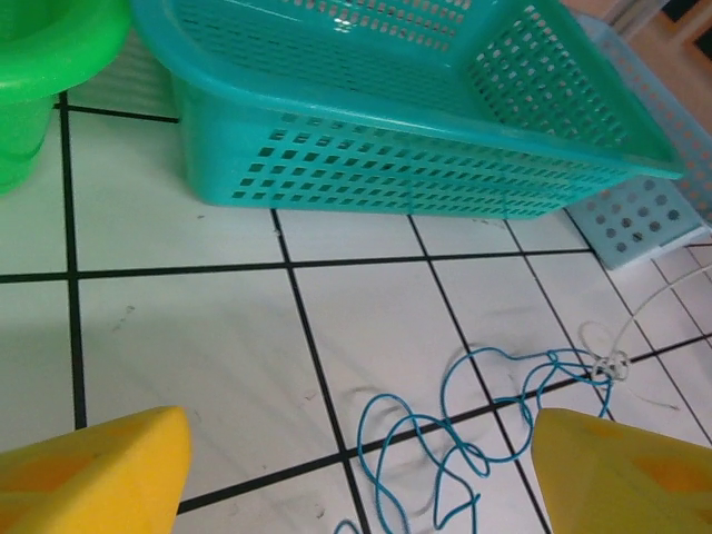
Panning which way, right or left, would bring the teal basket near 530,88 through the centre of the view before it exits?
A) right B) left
A
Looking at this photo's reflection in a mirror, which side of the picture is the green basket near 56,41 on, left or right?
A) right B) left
A
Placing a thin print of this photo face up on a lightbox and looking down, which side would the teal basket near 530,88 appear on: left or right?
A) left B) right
B
